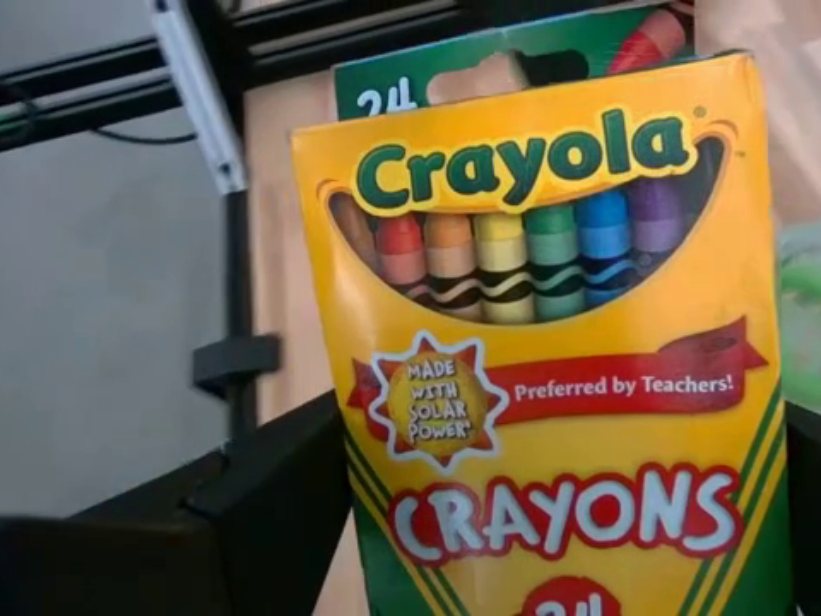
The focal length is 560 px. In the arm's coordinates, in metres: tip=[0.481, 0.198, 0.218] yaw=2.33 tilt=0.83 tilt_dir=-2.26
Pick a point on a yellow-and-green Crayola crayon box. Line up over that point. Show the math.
Yellow-and-green Crayola crayon box: at (544, 343)
Spot straight below the gripper: (547, 405)
Gap right in the image ≈ 0.001 m
Gap up in the image ≈ -0.001 m
Image right, in the arm's axes = (cos(yaw), sin(yaw)) = (cos(2.33), sin(2.33)) = (-0.688, 0.725)
Image up, in the arm's axes = (-sin(yaw), cos(yaw)) = (-0.725, -0.688)
Move = gap right × image right + gap up × image up = 0.001 × (-0.688, 0.725) + (-0.001) × (-0.725, -0.688) = (0.000, 0.001) m
Goal = tip + move = (0.481, 0.198) + (0.000, 0.001) = (0.481, 0.199) m
Length of the move = √(0.000² + 0.001²) = 0.001 m
Lined up before the move (within 0.02 m)? 0.001 < 0.02, so yes
